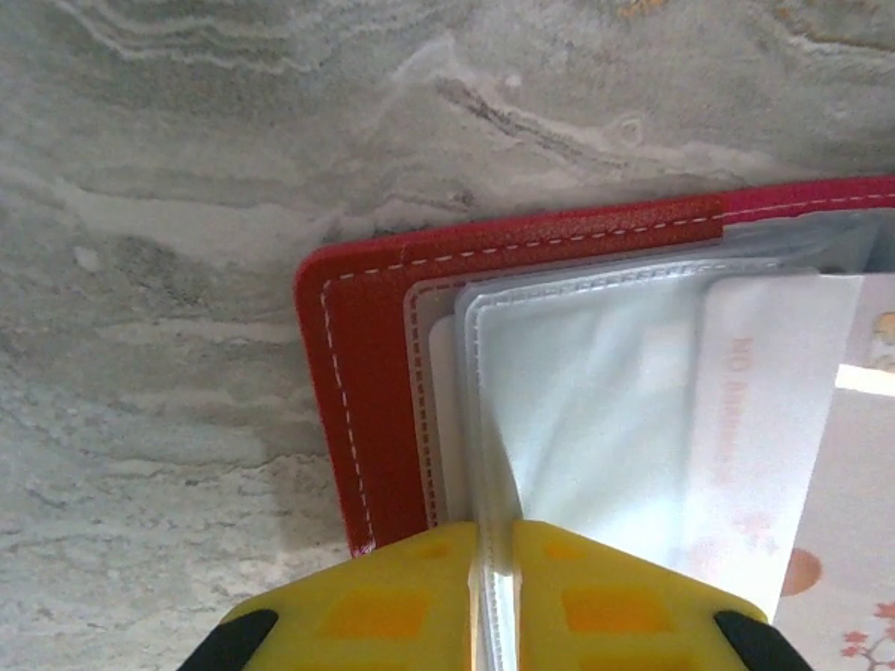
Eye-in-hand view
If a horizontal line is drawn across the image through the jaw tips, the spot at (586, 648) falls below it.
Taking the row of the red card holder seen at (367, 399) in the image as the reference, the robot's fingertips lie below it.
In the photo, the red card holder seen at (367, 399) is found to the left of the gripper.
